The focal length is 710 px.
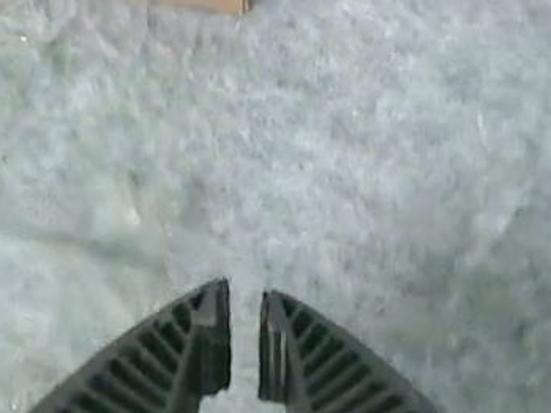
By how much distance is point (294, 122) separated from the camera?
266 mm

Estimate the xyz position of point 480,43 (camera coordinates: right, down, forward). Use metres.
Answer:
(0.082, -0.065, 0.280)

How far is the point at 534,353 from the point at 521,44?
0.400 ft

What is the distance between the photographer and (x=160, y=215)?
0.831 ft

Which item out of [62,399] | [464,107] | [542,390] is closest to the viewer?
[62,399]

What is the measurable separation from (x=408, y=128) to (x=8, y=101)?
0.488ft

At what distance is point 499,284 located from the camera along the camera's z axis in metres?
0.249

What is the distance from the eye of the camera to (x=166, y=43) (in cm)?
27.5

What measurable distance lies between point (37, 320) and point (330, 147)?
118 millimetres

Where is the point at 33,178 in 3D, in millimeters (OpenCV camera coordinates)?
(-86, -10, 256)

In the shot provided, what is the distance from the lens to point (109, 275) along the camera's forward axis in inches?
9.68

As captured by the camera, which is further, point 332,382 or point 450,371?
point 450,371

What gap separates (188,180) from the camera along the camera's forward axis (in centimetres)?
25.8

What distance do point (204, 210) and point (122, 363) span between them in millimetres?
150

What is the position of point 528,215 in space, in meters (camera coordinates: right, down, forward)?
(0.092, 0.003, 0.257)

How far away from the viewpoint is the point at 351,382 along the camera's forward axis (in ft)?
0.349

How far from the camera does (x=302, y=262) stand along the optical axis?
250 millimetres

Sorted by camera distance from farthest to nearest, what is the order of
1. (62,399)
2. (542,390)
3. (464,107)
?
1. (464,107)
2. (542,390)
3. (62,399)

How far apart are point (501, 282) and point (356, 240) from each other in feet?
0.174

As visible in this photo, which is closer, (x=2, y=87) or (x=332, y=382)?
(x=332, y=382)

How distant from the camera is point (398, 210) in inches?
10.12

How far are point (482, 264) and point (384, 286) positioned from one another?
3.6 centimetres

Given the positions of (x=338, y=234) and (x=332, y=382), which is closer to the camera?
(x=332, y=382)
